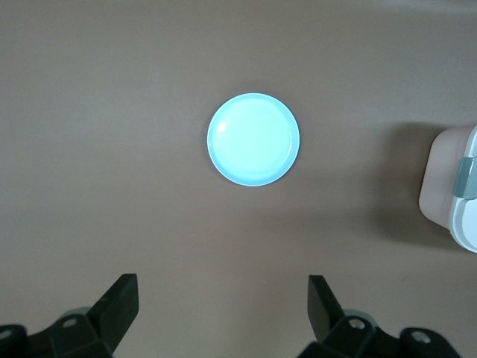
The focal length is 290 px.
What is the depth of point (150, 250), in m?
0.632
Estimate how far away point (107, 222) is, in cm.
62.4
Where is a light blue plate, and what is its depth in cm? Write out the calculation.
Pixel: (252, 134)
Opposite edges: (253, 93), (253, 186)
Span in the image = 186 - 93 = 93 px
True span ≈ 18.5 cm
Depth = focal length · true span / span in the image = 290 · 18.5 / 93 = 57.7 cm
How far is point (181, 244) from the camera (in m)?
0.629
